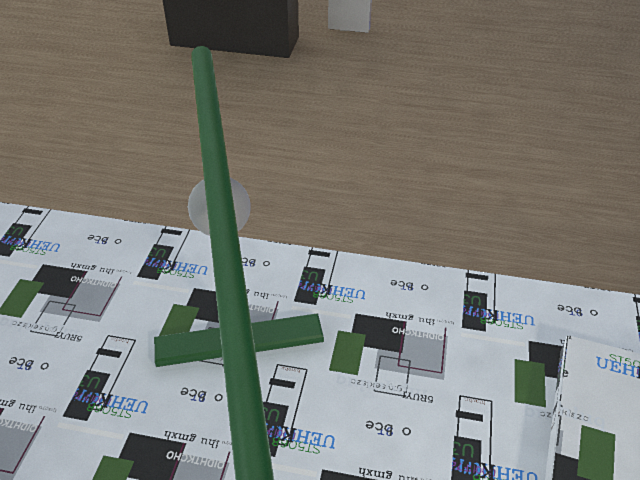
(1) Give me the depth of the spot at x=37, y=390. Use inches. Format: JSON
Solution: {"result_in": 24.7}
(2) Please report the distance between the lens and the spot at x=607, y=295. Use inches. Format: JSON
Solution: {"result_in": 27.9}
(3) Check if the spot at x=618, y=469 is closer to camera than the spot at x=320, y=325. Format: JSON
Solution: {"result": true}
